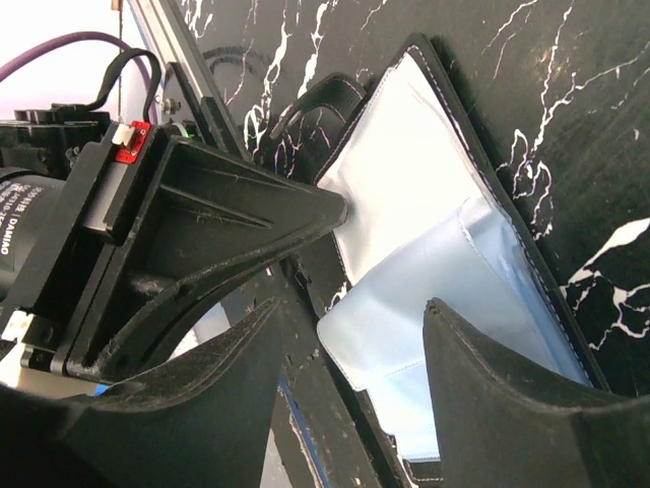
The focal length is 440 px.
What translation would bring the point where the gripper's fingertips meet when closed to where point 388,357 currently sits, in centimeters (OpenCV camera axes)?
(1.6, 2.5, 2.5)

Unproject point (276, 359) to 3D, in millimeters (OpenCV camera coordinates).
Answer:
(-14, 35, 135)

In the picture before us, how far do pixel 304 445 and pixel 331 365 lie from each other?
7.4 centimetres

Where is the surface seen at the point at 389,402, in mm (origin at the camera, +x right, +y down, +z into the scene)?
(27, 66, 182)

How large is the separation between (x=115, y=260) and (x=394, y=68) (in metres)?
0.13

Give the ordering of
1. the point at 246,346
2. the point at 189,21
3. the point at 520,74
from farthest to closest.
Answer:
1. the point at 189,21
2. the point at 520,74
3. the point at 246,346

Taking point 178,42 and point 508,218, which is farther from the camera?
point 178,42

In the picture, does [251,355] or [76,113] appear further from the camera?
[76,113]

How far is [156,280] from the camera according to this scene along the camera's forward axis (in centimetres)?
17.2

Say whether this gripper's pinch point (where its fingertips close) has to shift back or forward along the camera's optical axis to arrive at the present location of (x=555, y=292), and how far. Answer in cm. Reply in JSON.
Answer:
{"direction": "back", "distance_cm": 2.0}

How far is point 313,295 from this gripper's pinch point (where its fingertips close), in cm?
13.5

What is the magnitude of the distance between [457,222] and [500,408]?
7.7cm

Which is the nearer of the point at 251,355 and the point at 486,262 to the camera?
the point at 251,355

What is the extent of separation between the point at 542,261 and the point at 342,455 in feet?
0.63

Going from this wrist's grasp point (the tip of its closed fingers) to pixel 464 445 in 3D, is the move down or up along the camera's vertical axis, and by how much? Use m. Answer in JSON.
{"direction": "down", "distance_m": 0.022}

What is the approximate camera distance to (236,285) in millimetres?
204

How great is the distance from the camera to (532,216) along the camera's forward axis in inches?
5.25

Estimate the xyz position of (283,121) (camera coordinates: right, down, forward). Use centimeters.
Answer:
(-2.2, -6.7, 24.3)

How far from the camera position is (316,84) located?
220 millimetres

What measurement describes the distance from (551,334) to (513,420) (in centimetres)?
7.5

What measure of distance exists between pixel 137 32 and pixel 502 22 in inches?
19.76

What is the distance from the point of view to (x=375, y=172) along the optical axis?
0.613 feet

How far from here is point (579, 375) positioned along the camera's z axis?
0.400 ft

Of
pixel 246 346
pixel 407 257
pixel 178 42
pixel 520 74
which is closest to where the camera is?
pixel 246 346

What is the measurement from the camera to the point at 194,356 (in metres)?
0.10

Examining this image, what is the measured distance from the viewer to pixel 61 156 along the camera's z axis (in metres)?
0.30

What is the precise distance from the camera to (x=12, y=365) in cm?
15.6
